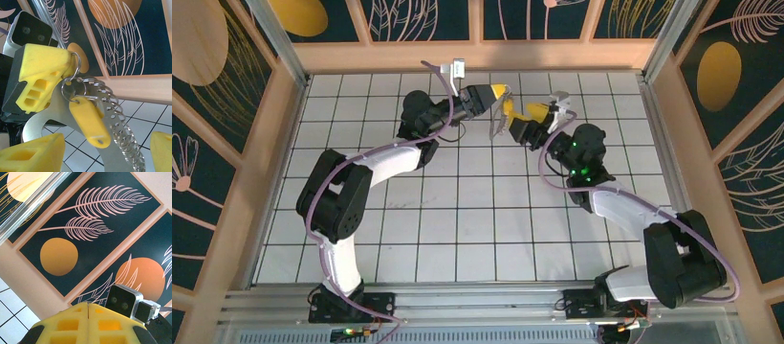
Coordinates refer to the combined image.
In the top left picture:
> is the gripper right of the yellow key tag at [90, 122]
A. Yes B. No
A. Yes
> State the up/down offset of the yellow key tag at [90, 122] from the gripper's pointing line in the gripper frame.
0.8 centimetres up.
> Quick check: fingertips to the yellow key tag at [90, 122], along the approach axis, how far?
0.7 centimetres.
